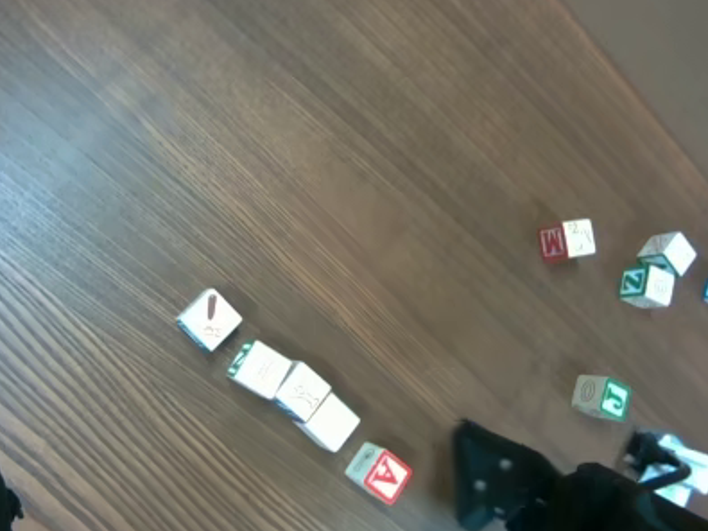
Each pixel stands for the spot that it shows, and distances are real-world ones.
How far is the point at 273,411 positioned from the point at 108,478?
0.120m

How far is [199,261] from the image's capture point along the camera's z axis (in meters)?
0.404

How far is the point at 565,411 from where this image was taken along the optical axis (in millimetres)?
520

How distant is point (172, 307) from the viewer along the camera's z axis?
39.3cm

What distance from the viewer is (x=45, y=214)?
1.199ft

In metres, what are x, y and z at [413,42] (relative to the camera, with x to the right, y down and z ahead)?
(0.048, -0.186, 0.500)

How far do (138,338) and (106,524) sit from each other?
0.123 metres

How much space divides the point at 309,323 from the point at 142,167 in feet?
0.537

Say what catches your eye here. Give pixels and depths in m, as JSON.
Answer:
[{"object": "cube", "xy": [386, 476], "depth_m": 0.411}]

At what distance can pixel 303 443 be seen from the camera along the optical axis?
42.0 centimetres

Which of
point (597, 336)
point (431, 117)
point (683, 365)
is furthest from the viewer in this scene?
point (683, 365)

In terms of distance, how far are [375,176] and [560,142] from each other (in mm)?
193

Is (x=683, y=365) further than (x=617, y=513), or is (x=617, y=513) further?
(x=683, y=365)

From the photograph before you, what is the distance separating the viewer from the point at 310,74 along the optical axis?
45.7 cm

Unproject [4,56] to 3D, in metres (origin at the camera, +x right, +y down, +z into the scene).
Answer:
(-0.232, -0.139, 0.366)

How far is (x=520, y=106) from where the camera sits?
0.539m

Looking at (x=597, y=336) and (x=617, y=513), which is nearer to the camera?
(x=617, y=513)

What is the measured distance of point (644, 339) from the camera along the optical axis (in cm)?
56.7
